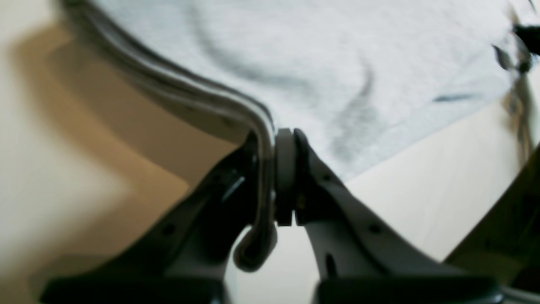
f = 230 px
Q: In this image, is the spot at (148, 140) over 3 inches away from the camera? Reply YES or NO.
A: YES.
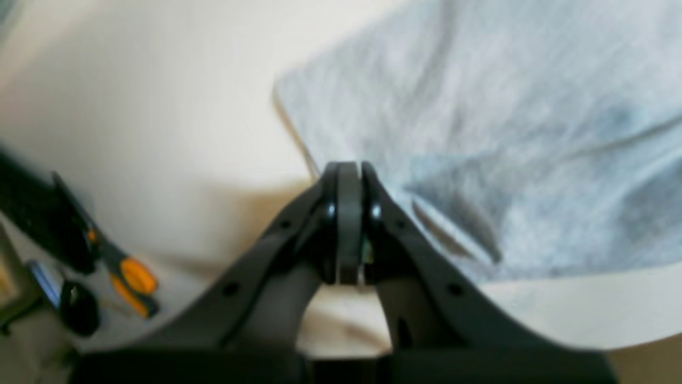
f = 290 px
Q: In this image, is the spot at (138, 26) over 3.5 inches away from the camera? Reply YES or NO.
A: YES.
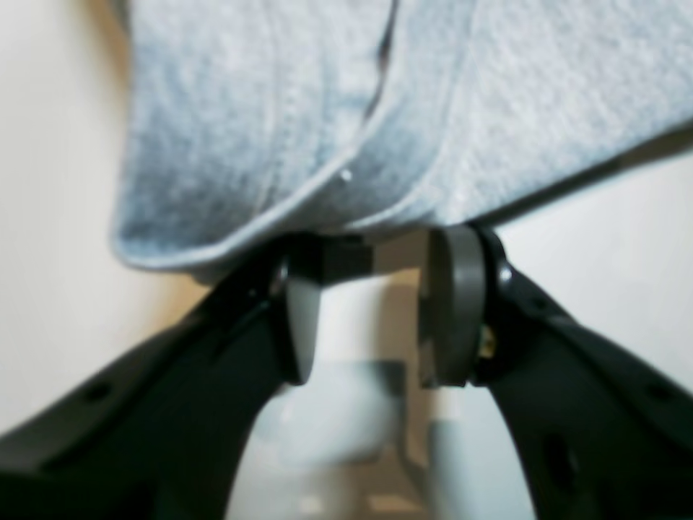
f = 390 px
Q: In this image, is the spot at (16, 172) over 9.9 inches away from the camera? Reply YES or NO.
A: NO.
